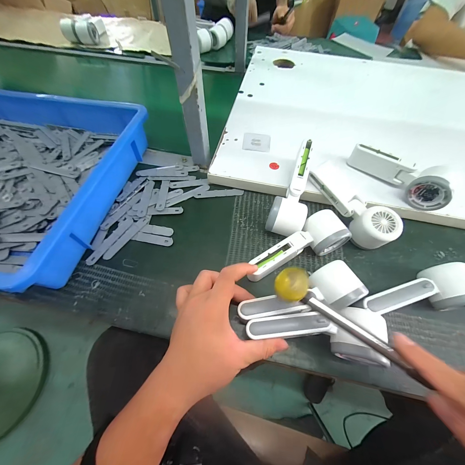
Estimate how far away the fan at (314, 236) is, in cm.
30.9
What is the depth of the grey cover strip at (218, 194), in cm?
39.6
